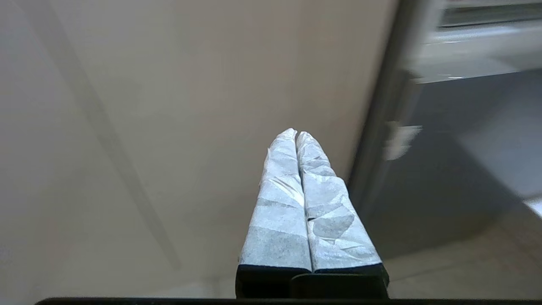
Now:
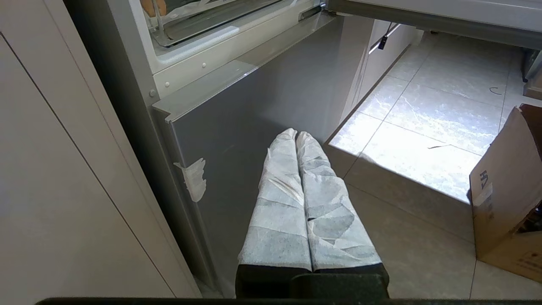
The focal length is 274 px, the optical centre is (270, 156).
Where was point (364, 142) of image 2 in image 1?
hidden
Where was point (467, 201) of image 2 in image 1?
out of view
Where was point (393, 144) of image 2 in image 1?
hidden
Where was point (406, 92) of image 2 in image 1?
hidden
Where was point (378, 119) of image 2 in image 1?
hidden
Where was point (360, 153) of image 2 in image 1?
hidden
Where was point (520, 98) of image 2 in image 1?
out of view
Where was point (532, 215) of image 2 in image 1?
out of view
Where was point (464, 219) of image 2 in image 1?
out of view
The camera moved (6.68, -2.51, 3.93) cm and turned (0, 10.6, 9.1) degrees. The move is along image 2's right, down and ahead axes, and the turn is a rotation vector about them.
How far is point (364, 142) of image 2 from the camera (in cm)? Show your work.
Match in image 1: hidden, so can't triangulate
Depth ≈ 157.2 cm
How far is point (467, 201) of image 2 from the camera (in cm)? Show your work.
Match in image 1: out of view, so can't triangulate
Depth ≈ 120.7 cm
